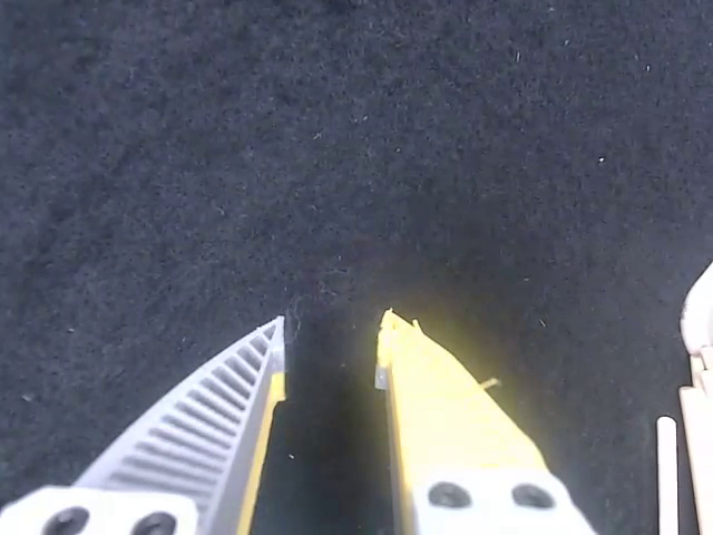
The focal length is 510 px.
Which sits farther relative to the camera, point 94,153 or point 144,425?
point 94,153

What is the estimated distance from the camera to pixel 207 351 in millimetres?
136

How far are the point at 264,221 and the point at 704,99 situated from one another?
17.1 centimetres

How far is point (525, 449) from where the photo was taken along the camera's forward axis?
0.289ft

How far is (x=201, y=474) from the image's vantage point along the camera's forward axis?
7.8cm

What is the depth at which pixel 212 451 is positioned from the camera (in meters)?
0.083

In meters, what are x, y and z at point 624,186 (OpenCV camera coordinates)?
(0.098, -0.026, 0.177)

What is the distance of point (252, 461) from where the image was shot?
3.58 inches

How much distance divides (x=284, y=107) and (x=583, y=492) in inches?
6.20

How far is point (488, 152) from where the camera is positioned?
0.161m

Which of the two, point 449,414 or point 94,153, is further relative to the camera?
point 94,153

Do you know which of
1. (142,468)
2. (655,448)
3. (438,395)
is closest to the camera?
(142,468)

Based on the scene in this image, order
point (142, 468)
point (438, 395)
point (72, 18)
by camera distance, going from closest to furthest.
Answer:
point (142, 468), point (438, 395), point (72, 18)

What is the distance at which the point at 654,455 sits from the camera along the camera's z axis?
17.9 cm

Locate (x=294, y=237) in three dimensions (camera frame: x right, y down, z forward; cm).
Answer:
(-1.4, -0.6, 14.3)

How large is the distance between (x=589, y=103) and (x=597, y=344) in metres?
0.082

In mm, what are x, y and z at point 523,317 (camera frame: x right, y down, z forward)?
(58, 18, 165)

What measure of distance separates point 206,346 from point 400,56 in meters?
0.101

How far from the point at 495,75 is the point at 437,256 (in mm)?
62

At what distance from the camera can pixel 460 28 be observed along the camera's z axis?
6.25 inches

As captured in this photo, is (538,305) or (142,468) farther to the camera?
(538,305)

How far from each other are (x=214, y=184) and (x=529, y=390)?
0.118m

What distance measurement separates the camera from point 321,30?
146 mm
